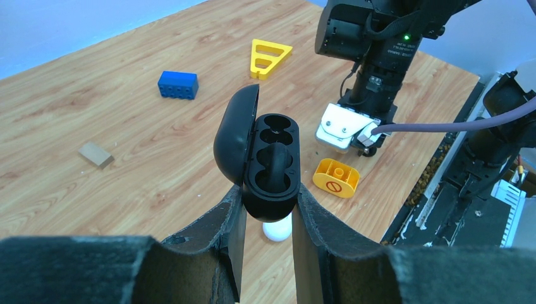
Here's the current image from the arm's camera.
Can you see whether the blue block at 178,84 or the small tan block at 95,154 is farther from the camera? blue block
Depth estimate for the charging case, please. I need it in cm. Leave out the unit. 10.6
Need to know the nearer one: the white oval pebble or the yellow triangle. white oval pebble
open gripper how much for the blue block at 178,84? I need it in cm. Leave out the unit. 4.8
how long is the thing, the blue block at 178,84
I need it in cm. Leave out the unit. 7.1
